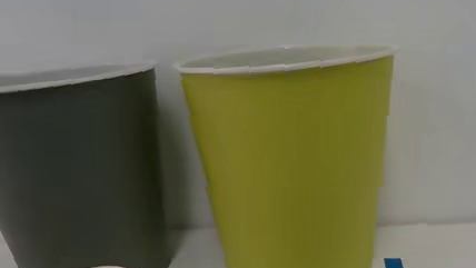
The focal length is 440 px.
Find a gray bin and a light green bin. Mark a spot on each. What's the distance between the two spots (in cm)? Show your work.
Gray bin: at (80, 168), depth: about 39.0 cm
Light green bin: at (294, 166), depth: about 35.5 cm
Offset in the image plane: about 18.9 cm
Depth offset = 39.0 - 35.5 = 3.5 cm
Straight-line distance = sqrt(offset in the image plane^2 + depth offset^2) = sqrt(18.9^2 + 3.5^2) = 19.2 cm
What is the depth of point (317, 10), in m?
0.473
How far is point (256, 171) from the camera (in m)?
0.363
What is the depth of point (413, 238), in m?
0.527
